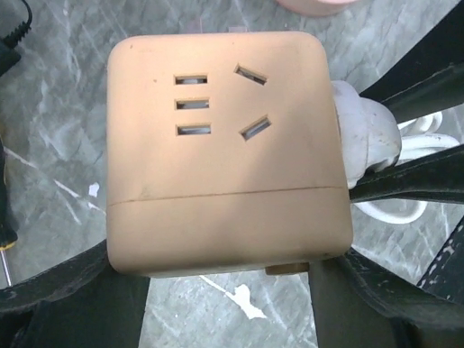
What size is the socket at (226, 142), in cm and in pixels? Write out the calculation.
True size ≈ 5.7 cm
Edge pixels: (222, 34), (231, 270)
Size in the image = √((231 - 222)² + (270 - 34)²) = 236 px
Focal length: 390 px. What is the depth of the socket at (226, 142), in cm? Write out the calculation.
Depth = focal length × true size / size in the image = 390 × 5.7 / 236 = 9.4 cm
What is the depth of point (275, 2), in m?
0.261
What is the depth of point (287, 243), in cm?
8.6
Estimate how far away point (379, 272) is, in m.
0.094
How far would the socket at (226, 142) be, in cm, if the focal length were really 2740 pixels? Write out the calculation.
Depth = focal length × true size / size in the image = 2740 × 5.7 / 236 = 66.2 cm
